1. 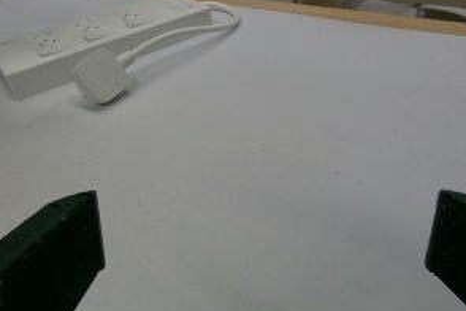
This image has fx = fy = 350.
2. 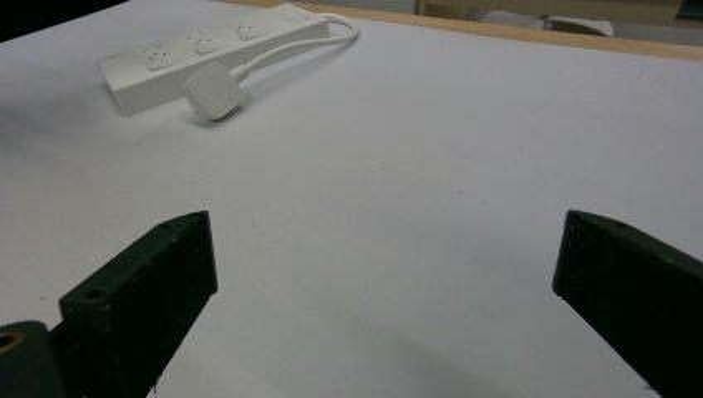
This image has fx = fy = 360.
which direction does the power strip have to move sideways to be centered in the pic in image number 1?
right
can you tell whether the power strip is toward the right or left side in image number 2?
left
